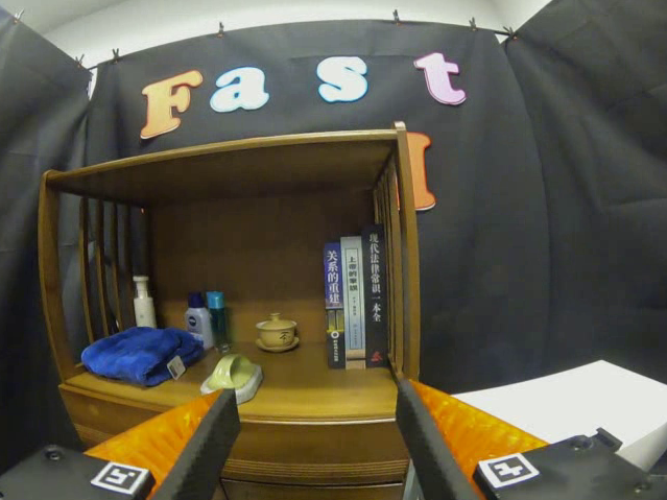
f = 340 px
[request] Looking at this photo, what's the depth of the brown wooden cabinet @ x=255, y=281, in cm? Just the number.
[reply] 77.2
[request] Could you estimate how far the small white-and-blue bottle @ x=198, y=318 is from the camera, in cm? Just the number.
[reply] 68.4
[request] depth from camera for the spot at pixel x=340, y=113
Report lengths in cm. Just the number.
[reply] 107.6
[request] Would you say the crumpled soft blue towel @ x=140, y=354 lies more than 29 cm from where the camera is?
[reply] yes
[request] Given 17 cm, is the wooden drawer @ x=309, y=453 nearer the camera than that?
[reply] no
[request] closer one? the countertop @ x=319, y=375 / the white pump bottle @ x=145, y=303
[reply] countertop
